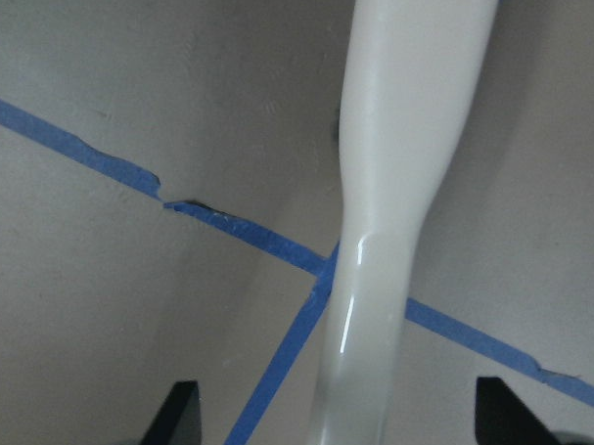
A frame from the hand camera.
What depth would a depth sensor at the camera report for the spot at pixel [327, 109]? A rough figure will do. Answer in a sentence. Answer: That's 18 centimetres.
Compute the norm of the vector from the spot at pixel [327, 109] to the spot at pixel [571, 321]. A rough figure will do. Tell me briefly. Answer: Around 15 centimetres, point to point.
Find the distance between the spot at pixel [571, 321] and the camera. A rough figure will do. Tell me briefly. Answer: 20 centimetres from the camera.
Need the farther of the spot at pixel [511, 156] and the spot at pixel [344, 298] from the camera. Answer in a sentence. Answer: The spot at pixel [511, 156] is the more distant one.
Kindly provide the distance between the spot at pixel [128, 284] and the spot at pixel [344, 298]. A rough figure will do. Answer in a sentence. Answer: My estimate is 11 centimetres.
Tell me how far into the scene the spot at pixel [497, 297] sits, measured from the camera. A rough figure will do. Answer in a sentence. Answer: The camera is 20 centimetres from the spot at pixel [497, 297].
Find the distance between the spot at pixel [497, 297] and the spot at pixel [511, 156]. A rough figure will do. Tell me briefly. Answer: Approximately 6 centimetres.
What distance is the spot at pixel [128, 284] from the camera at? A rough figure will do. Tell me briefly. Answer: About 21 centimetres.
